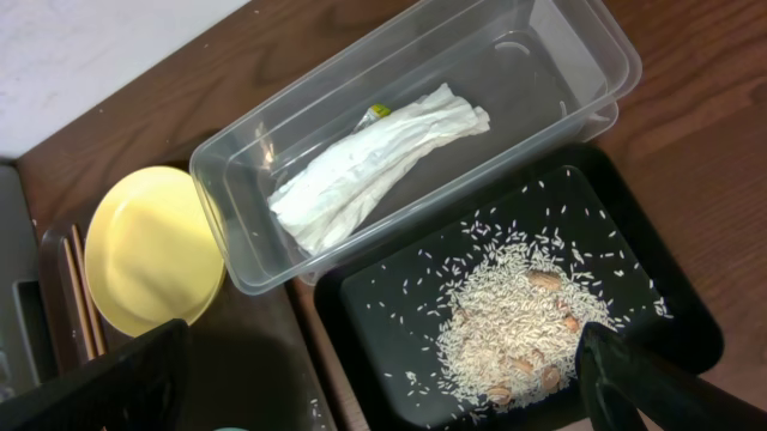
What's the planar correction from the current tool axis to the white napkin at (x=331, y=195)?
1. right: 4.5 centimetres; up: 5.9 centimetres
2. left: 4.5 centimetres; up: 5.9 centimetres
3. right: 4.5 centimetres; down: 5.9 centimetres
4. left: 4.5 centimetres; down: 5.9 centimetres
4.
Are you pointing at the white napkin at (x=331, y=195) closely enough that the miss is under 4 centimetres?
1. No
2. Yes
1.
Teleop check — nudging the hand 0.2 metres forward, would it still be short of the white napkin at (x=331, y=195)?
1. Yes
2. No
1.
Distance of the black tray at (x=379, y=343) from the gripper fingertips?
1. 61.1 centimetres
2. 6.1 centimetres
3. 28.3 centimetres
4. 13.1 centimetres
3.
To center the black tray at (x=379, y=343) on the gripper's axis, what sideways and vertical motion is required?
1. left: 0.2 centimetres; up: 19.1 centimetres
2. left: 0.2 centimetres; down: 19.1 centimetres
2.
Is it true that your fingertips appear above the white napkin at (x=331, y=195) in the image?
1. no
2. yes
1.
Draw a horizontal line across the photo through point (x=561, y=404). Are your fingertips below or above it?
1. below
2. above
2.
